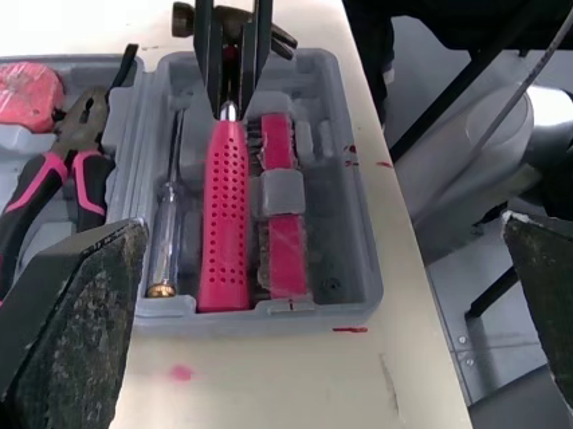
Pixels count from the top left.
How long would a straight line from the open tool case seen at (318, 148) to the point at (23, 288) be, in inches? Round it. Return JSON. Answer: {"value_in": 10}
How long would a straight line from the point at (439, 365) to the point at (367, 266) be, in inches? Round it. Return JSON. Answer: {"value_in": 2}
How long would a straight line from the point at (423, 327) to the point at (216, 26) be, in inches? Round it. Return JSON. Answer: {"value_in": 7}
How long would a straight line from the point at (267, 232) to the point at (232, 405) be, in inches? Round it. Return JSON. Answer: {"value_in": 3}
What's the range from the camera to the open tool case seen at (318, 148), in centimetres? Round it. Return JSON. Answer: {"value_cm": 30}
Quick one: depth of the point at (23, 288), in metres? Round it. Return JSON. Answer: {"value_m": 0.07}
